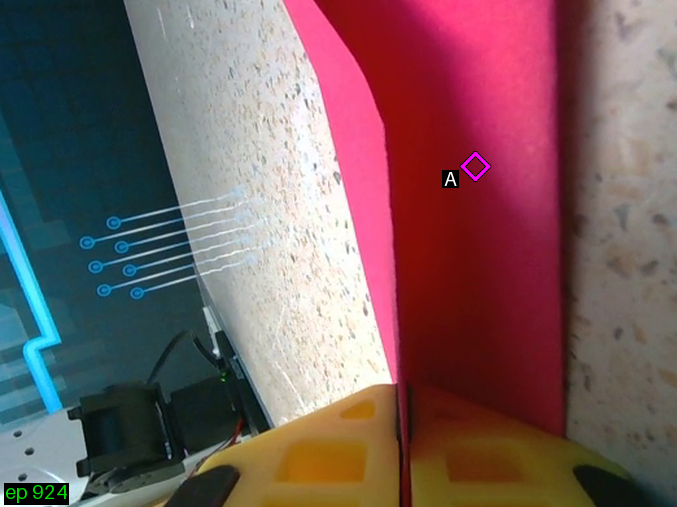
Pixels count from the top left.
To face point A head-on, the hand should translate 0.9 cm right and 4.9 cm up.
